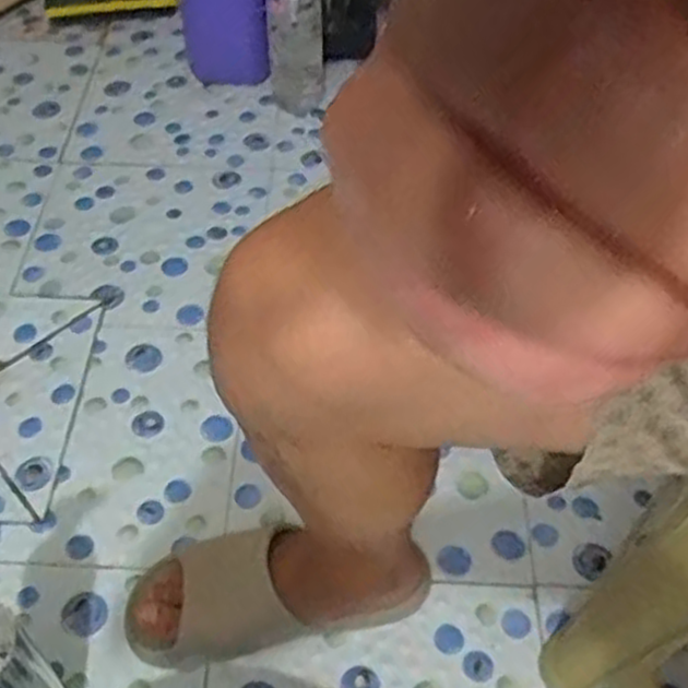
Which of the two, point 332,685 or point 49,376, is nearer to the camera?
point 332,685

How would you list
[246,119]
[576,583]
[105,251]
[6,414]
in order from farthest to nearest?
[246,119] → [105,251] → [6,414] → [576,583]

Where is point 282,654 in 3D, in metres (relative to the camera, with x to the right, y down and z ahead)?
(-0.055, 0.275, 0.761)

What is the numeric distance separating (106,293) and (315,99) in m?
0.445

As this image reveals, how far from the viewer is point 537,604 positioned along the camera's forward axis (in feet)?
2.610

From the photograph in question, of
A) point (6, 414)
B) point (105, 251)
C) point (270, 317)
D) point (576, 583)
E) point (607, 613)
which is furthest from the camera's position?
point (105, 251)

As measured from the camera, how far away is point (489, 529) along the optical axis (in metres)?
0.848

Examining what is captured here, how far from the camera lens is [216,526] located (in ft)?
2.740

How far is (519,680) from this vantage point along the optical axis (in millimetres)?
756

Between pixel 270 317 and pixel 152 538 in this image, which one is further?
pixel 152 538

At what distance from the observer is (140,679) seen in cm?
74.4

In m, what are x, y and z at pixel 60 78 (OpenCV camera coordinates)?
(-0.428, -0.402, 1.271)

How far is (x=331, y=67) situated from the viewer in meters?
1.276

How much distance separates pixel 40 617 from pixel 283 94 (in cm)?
79.0

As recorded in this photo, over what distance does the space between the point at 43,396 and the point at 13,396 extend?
0.109 ft

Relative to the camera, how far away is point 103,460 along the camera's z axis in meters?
0.881

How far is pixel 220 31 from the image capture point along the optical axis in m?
1.232

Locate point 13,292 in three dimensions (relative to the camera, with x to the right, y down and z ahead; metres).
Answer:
(-0.400, -0.063, 1.022)

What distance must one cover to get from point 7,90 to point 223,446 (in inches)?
28.17

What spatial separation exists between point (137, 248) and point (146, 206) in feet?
0.263

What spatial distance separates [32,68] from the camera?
127.7cm

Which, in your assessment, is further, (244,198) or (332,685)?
(244,198)

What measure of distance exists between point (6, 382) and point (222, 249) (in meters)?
0.307
